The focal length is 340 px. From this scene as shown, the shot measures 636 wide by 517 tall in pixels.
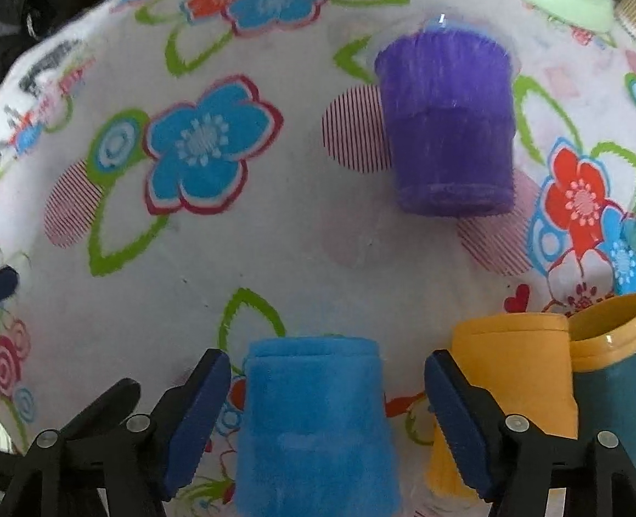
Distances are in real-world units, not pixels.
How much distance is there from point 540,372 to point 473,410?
0.046 meters

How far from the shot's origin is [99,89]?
0.199 metres

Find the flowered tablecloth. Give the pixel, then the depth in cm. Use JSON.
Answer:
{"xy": [231, 256], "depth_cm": 16.9}

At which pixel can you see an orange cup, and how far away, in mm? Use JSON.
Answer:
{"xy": [504, 374], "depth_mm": 104}

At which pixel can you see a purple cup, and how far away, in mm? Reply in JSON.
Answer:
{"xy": [448, 123], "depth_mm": 114}

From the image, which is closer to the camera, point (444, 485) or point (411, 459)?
point (444, 485)

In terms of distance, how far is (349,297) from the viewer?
16.2 cm

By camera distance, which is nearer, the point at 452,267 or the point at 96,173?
the point at 452,267

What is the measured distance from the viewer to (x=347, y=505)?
0.275 ft

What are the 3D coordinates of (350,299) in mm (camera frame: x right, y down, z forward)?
(16, 20, 161)

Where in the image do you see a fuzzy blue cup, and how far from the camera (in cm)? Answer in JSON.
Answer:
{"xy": [315, 434], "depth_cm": 9.4}

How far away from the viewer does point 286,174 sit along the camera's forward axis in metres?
0.174

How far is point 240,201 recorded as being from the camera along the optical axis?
0.569 ft

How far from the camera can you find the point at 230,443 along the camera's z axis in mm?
153

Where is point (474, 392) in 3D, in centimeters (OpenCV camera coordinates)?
(4.5, 3.8, 8.4)

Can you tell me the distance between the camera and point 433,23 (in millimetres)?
186

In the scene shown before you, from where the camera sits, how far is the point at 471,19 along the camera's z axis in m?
0.186

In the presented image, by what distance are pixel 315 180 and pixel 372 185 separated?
0.029 meters

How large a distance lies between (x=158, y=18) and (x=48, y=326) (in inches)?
10.01

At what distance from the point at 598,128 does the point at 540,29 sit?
0.316 ft

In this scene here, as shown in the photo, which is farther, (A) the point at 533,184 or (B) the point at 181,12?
(B) the point at 181,12
